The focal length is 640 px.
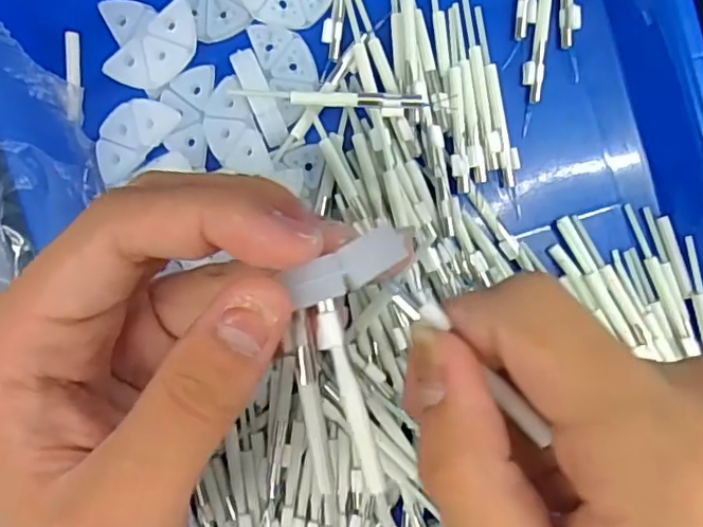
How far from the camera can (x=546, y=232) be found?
253 mm

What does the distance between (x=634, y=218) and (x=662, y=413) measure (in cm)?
15.2

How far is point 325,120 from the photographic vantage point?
0.25 meters

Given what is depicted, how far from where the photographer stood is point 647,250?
252mm

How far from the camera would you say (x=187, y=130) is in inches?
9.67

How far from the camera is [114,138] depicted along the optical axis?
9.46 inches

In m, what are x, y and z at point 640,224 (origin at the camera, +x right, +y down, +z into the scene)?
(0.115, -0.015, 0.253)

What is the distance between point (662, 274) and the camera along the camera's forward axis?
0.25 m

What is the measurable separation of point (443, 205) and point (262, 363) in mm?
125

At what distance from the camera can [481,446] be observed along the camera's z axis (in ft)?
0.44

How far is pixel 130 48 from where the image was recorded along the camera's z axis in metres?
0.23

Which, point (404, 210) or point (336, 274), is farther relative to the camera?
point (404, 210)

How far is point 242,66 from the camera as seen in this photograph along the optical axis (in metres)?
0.24

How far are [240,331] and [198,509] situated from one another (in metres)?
0.15

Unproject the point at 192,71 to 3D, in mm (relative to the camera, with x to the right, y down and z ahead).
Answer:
(-61, -74, 245)

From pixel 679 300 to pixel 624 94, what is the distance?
84mm

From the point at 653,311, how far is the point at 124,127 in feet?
0.71

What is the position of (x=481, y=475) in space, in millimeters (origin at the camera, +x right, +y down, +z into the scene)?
(27, 44, 131)

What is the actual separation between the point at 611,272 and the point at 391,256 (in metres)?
0.14

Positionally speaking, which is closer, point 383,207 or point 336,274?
point 336,274
